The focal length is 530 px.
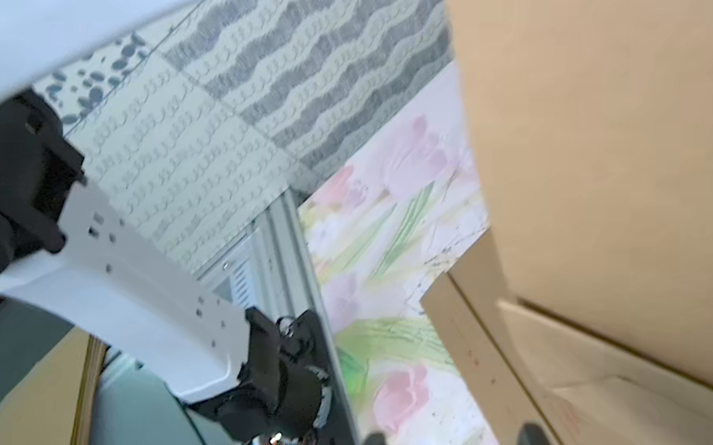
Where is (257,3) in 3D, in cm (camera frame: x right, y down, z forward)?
(-11.1, -24.1, 62.2)

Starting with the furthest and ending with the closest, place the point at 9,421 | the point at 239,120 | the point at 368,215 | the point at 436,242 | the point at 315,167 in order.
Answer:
the point at 9,421, the point at 315,167, the point at 239,120, the point at 368,215, the point at 436,242

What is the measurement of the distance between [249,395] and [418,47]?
1.504 feet

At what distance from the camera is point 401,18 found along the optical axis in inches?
26.72

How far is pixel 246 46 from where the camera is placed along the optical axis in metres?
0.652

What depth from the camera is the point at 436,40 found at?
0.712 metres

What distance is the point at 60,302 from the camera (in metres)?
0.360

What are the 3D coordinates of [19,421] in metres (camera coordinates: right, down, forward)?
(-0.498, 0.272, 0.947)

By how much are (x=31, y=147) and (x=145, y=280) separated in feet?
0.356

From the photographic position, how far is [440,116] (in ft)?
2.147

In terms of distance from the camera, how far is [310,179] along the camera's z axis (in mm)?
804

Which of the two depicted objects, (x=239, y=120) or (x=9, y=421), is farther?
(x=9, y=421)

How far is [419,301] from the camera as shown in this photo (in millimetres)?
556

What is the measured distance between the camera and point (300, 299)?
685 millimetres

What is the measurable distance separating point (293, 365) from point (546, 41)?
1.663ft

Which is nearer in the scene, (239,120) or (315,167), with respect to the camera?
(239,120)

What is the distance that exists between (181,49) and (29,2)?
17.33 inches

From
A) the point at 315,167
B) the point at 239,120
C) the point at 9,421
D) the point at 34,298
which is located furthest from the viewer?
the point at 9,421

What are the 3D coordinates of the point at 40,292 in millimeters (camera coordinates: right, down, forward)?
(-177, 34, 347)

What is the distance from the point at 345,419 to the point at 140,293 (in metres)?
0.252

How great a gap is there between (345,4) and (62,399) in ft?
2.227

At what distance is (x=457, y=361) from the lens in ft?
1.629
